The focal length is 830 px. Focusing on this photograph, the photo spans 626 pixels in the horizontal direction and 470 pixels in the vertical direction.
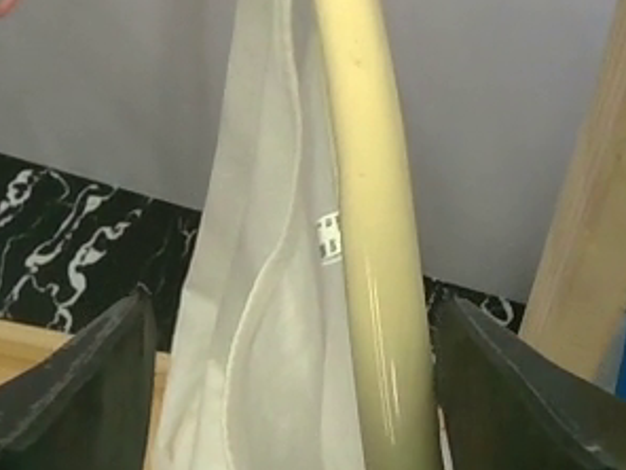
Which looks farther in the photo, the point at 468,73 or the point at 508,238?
the point at 508,238

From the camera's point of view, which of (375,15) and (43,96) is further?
(43,96)

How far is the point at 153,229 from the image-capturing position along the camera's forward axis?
748 mm

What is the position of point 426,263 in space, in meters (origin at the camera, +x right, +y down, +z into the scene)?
(0.095, 0.024, 0.701)

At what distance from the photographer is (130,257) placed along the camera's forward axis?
2.394ft

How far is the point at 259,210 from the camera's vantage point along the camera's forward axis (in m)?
0.36

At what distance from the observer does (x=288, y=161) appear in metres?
0.33

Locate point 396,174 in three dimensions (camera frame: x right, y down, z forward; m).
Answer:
(0.013, -0.010, 0.131)

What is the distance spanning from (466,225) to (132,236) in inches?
11.75

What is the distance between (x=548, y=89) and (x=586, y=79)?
2.5 centimetres

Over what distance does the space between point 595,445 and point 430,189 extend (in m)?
0.55

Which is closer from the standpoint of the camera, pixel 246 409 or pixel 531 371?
pixel 531 371

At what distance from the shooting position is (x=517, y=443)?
0.10 m

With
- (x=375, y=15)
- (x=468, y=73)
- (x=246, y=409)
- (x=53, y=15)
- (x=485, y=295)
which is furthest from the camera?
(x=485, y=295)

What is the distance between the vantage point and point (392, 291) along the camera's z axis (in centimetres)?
12.3

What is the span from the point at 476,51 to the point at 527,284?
23.8 cm

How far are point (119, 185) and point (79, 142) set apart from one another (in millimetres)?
57

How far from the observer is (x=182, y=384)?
51.4cm

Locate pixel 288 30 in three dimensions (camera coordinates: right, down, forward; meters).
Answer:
(-0.009, -0.076, 0.306)

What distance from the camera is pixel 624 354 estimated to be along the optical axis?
1.753 feet

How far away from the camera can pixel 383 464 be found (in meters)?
0.12

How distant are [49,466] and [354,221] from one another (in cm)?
5.9

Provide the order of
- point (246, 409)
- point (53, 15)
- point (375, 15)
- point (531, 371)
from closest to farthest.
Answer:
point (531, 371), point (375, 15), point (246, 409), point (53, 15)
